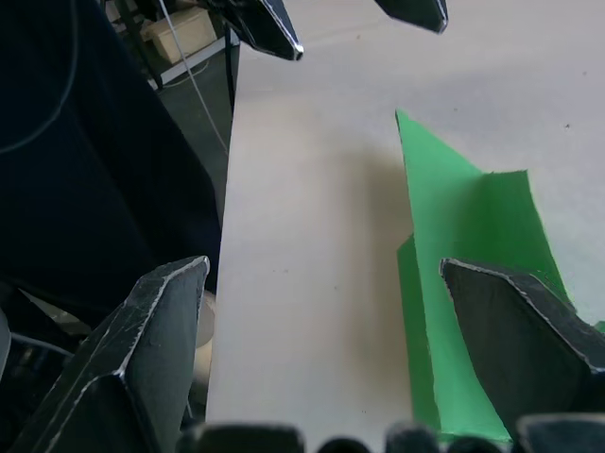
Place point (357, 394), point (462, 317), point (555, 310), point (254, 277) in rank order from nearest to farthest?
point (555, 310) → point (462, 317) → point (357, 394) → point (254, 277)

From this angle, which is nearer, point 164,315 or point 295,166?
point 164,315

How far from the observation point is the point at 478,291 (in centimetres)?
8.4

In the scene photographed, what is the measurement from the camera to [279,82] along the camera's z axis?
28.2 centimetres

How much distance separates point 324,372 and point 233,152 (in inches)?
5.97

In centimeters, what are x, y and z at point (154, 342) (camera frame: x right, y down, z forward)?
(-2.7, 2.1, 6.7)

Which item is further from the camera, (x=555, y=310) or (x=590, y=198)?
(x=590, y=198)

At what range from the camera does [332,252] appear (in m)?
0.17

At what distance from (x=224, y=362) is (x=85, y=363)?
9.4 centimetres

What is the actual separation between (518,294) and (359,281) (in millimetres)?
91

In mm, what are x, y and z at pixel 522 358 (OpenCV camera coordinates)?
(42, 26, 71)

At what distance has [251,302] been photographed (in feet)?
0.53

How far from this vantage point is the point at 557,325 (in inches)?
2.49

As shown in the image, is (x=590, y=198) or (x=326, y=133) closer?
(x=590, y=198)

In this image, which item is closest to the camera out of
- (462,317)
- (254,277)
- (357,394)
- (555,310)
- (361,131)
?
(555,310)

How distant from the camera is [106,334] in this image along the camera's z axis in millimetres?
63

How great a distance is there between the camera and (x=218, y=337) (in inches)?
6.10

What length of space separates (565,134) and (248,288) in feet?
0.58

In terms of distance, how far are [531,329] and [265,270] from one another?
120 millimetres

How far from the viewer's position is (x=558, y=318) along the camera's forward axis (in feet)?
0.21

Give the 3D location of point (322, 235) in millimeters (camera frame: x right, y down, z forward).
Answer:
(10, 5, 178)

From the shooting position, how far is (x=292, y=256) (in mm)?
174

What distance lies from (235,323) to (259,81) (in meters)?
0.20
